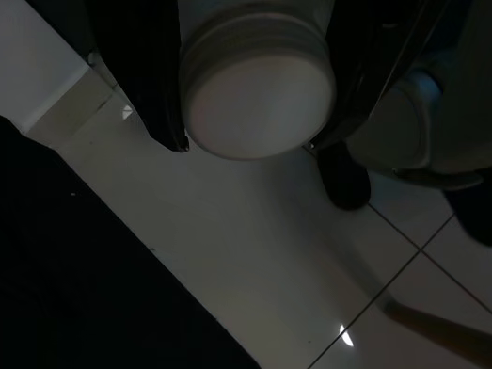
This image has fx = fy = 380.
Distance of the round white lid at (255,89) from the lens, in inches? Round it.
From the viewpoint of this photo, the round white lid at (255,89) is 3 in away.
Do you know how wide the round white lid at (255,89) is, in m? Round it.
From the image, the width of the round white lid at (255,89) is estimated at 0.03 m.
